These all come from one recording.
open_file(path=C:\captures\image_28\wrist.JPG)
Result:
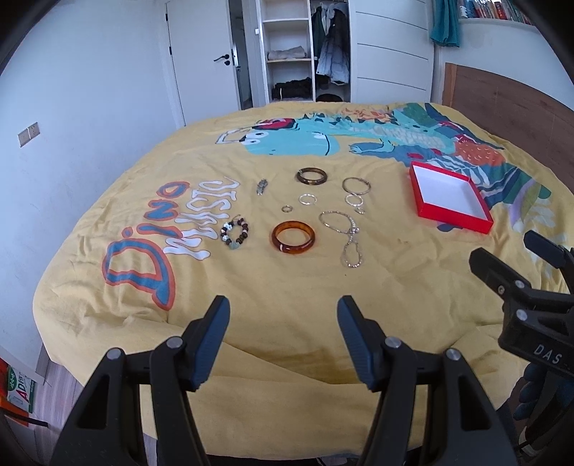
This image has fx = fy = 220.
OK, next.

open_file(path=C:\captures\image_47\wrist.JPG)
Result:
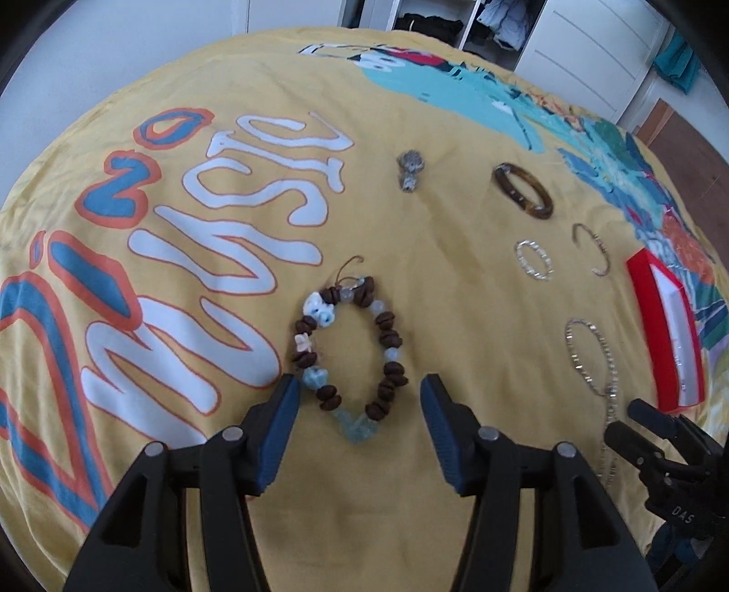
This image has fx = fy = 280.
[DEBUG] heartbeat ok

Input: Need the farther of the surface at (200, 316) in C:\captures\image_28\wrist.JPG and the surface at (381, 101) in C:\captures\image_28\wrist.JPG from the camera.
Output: the surface at (381, 101) in C:\captures\image_28\wrist.JPG
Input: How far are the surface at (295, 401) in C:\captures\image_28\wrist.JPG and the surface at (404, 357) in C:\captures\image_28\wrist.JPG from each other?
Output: 6.1in
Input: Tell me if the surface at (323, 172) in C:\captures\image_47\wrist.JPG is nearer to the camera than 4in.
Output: no
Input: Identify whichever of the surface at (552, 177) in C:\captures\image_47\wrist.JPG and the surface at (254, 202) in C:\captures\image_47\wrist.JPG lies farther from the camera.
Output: the surface at (552, 177) in C:\captures\image_47\wrist.JPG
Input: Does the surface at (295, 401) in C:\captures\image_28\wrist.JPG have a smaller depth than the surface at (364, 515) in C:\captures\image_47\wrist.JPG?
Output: no
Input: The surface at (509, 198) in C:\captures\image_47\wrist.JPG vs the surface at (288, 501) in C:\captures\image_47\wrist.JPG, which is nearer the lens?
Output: the surface at (288, 501) in C:\captures\image_47\wrist.JPG
